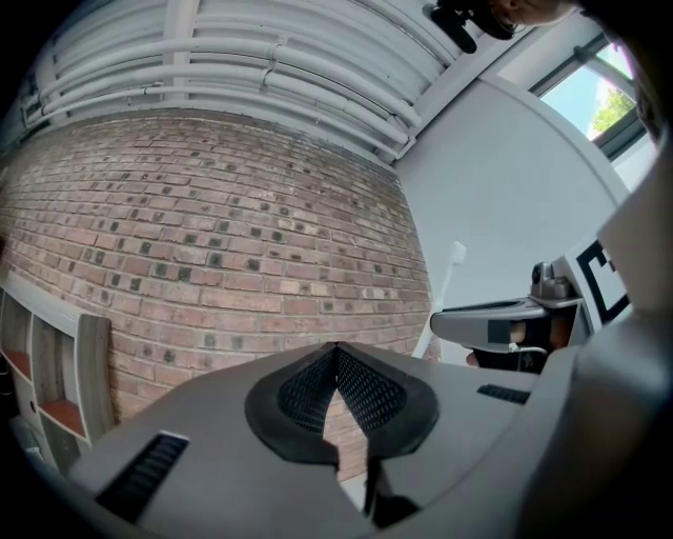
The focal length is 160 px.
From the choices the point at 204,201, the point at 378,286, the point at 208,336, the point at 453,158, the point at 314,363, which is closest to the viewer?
the point at 314,363

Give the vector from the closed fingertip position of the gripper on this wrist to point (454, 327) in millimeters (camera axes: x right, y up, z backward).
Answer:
(95, 1, -3)

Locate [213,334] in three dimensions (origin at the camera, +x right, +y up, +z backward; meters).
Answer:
(-0.323, -0.179, -0.347)

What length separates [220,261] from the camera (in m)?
0.415

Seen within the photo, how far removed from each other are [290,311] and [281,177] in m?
0.563

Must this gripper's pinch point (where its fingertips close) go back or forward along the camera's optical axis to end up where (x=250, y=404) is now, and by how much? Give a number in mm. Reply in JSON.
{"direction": "back", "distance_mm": 68}

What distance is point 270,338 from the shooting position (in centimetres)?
41.4

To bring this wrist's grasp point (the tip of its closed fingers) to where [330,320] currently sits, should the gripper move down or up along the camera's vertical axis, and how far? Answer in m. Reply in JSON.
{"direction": "down", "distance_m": 0.124}

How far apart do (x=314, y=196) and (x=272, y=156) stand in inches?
11.98

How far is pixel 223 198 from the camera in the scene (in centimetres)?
47.5

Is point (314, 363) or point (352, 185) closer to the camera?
point (314, 363)

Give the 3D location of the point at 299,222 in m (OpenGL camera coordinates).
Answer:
(-0.136, 0.173, -0.589)

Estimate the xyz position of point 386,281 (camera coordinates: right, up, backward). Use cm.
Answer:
(23.4, -6.3, -69.7)

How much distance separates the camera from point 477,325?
0.310 ft

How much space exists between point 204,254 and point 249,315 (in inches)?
9.07

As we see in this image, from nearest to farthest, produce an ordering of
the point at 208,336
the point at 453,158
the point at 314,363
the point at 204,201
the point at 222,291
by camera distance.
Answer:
the point at 314,363 → the point at 208,336 → the point at 222,291 → the point at 204,201 → the point at 453,158

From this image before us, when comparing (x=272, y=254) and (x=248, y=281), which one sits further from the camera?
(x=272, y=254)

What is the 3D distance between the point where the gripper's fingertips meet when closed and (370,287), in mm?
552

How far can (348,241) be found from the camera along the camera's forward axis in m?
0.672

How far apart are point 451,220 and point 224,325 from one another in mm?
1170

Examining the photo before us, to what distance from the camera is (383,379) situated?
0.194 feet

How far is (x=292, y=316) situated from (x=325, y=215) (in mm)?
432

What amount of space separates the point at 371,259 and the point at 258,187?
56.5 centimetres

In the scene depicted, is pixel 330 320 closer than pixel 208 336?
No

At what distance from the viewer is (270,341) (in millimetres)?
411

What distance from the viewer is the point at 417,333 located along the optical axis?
68.9 centimetres

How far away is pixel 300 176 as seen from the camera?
0.678m
